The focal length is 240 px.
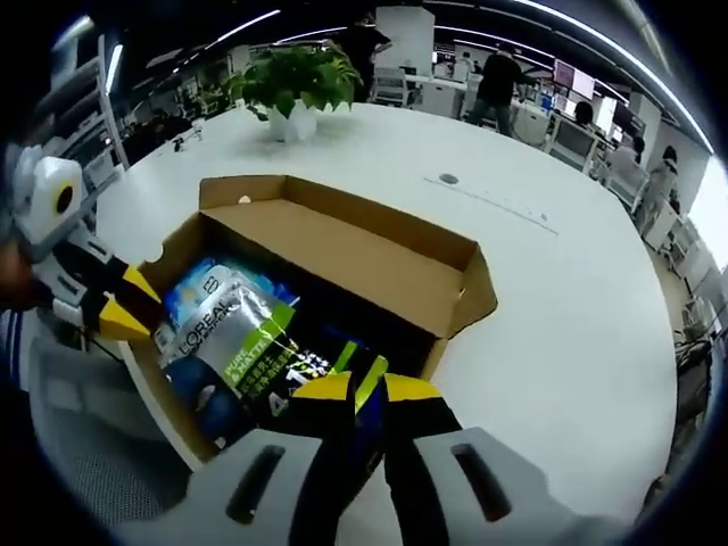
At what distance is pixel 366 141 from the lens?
0.57m

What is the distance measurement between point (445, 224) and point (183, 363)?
367mm

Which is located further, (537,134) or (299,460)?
(537,134)

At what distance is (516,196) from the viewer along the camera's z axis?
1.365ft

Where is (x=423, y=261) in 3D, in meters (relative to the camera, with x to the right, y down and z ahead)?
(0.067, -0.009, 0.268)

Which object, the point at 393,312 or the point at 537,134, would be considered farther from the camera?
the point at 537,134

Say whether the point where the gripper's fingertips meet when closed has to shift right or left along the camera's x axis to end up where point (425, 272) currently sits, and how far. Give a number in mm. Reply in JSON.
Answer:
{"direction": "right", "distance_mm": 51}

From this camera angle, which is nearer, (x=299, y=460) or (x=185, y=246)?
(x=299, y=460)

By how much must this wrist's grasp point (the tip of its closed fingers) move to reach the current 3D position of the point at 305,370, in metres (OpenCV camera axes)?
(-0.050, 0.011, 0.015)

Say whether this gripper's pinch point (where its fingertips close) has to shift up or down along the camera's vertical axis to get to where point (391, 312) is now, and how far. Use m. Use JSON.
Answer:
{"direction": "up", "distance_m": 0.027}

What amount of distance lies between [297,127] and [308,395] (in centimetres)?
68.8

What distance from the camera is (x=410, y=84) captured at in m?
2.49

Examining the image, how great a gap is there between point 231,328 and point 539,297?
351mm

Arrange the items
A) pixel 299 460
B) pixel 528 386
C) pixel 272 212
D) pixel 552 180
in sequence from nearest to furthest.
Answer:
pixel 299 460
pixel 528 386
pixel 272 212
pixel 552 180

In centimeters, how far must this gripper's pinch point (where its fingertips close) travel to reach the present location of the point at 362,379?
2.1

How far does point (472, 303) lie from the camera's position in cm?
15.8

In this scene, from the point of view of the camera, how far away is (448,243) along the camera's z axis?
0.27 m

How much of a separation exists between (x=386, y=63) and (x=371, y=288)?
5746mm

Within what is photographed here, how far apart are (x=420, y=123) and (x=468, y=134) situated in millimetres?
172

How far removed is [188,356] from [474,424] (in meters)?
0.26

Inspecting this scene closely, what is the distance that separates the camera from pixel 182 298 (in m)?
0.23

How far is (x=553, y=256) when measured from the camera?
12.00 inches

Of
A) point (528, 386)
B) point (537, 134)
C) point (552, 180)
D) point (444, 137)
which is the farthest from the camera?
point (537, 134)

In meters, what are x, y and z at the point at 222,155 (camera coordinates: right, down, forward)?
(-0.447, -0.357, 0.594)

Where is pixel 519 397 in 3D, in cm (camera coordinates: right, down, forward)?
(15.6, 13.0, 18.0)

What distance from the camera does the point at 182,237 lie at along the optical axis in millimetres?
222

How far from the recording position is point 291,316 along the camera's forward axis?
170 mm
